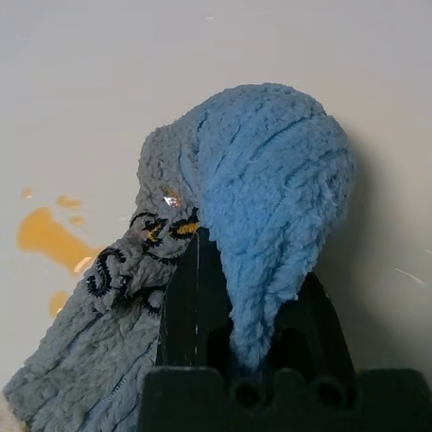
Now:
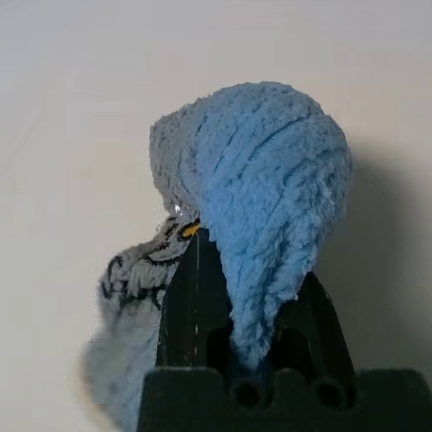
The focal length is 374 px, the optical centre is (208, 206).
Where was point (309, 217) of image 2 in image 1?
moved
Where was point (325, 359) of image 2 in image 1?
on the gripper
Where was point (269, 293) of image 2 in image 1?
moved
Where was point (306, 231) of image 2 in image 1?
moved
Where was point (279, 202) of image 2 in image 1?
moved
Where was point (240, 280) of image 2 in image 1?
moved
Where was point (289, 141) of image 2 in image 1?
moved
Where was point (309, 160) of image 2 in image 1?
moved
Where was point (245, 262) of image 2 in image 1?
moved
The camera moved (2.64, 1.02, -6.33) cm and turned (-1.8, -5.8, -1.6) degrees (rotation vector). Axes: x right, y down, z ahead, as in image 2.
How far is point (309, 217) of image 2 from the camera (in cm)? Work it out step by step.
Same point in image 1: it moved, so can't triangulate
Estimated depth: about 8.7 cm
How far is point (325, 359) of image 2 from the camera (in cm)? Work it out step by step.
Same point in image 1: it moves with the camera, so can't triangulate
Estimated depth: about 7.5 cm
